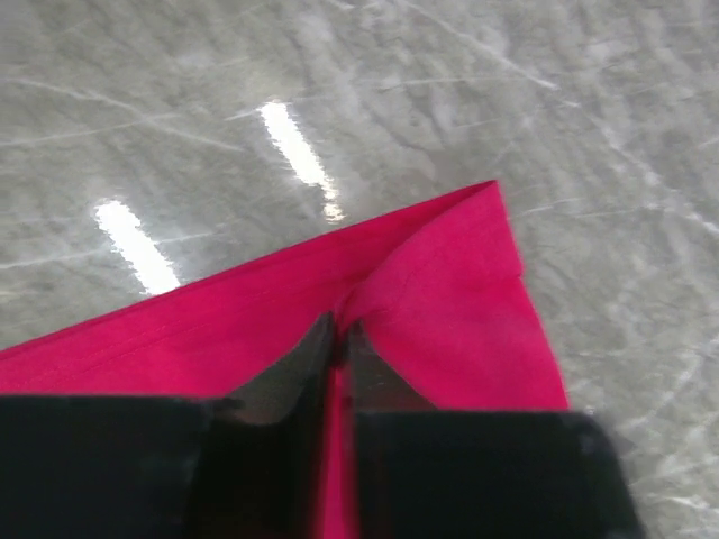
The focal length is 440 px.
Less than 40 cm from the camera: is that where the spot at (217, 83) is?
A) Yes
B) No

A

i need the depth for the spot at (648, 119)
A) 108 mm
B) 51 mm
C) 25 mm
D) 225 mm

D

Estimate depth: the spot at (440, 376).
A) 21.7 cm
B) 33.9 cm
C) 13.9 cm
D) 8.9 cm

A

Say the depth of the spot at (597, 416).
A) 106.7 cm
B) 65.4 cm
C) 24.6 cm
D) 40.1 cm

C

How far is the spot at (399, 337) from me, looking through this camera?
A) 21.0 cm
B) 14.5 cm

A

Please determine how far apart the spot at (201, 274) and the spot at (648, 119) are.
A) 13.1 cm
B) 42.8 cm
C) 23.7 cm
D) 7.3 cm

C

